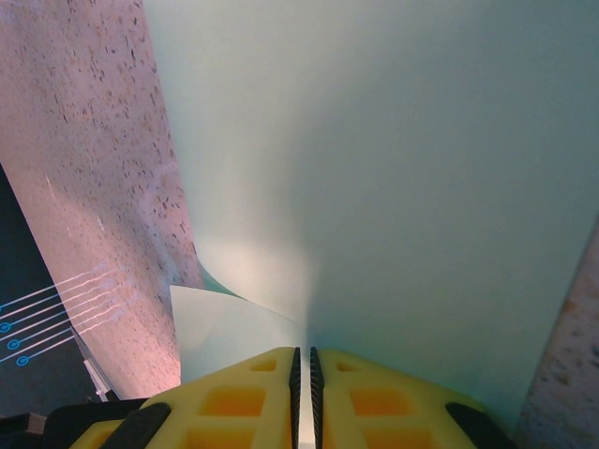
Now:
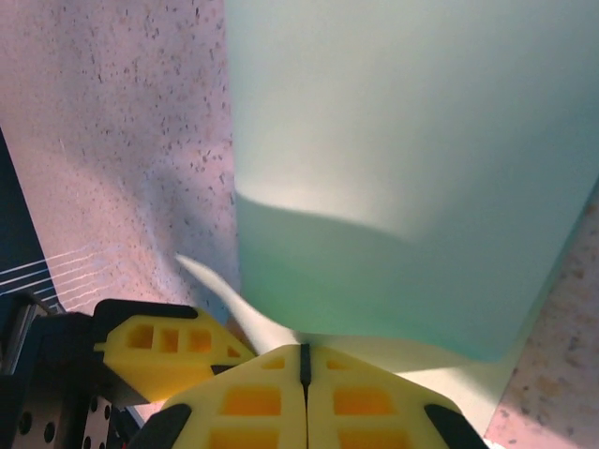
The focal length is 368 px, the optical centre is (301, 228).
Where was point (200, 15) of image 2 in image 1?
[135, 57]
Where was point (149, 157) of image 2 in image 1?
[118, 199]
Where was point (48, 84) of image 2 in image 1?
[26, 121]
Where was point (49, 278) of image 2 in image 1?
[60, 303]
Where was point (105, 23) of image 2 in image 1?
[59, 64]
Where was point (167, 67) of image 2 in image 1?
[117, 110]
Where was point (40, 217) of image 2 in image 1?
[44, 246]
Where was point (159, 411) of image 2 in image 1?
on the gripper
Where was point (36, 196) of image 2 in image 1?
[37, 226]
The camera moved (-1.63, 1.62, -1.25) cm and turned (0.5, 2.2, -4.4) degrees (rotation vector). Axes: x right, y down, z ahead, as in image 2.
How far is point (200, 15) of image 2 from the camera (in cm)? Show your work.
Match in image 1: (135, 57)
Lens distortion: small
Without the rotation = (135, 57) rotated by (-0.5, -2.2, 4.4) degrees = (132, 45)
Shift in x = 132 - 200 = -68 px
Pixels from centre = 132 - 301 = -169 px
Depth = (focal length * move right - pixels from centre * move ahead) / shift = (368 * (-1.63) - (-169) * (-1.25)) / (-68) = (-599.84 - 211.25) / (-68) = -811.09 / (-68) = 11.9 cm
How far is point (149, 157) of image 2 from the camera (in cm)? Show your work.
Match in image 1: (118, 199)
Lens distortion: small
Without the rotation = (118, 199) rotated by (-0.5, -2.2, 4.4) degrees = (103, 187)
Shift in x = 103 - 149 = -46 px
Pixels from centre = 103 - 301 = -198 px
Depth = (focal length * move right - pixels from centre * move ahead) / shift = (368 * (-1.63) - (-198) * (-1.25)) / (-46) = (-599.84 - 247.5) / (-46) = -847.34 / (-46) = 18.4 cm
